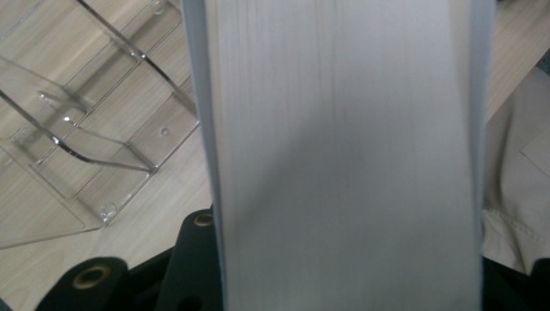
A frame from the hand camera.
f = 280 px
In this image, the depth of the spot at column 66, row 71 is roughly 12.4 in.
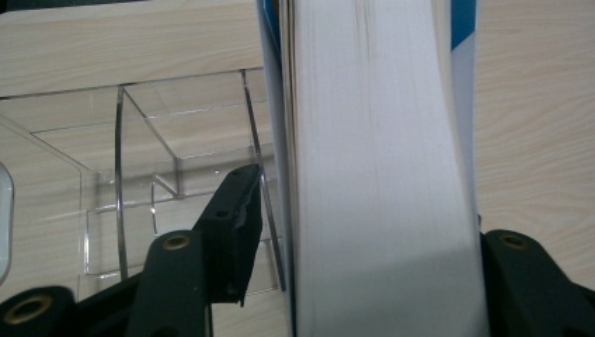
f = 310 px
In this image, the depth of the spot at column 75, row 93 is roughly 7.3 in.
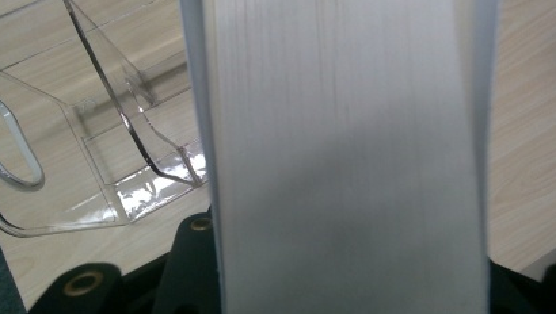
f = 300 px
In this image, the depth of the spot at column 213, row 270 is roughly 2.7 in.
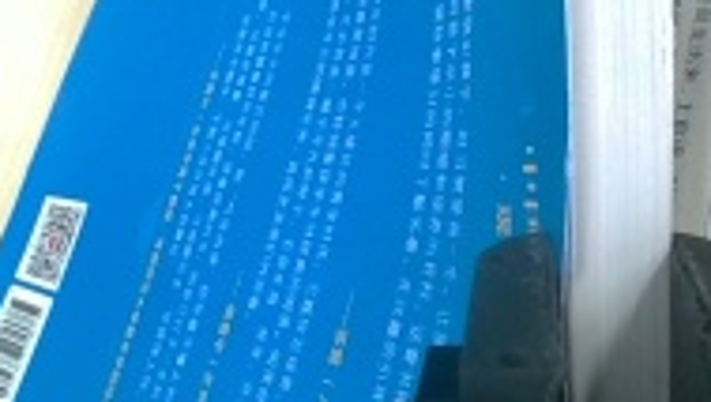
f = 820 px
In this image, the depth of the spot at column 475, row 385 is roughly 3.0 in.
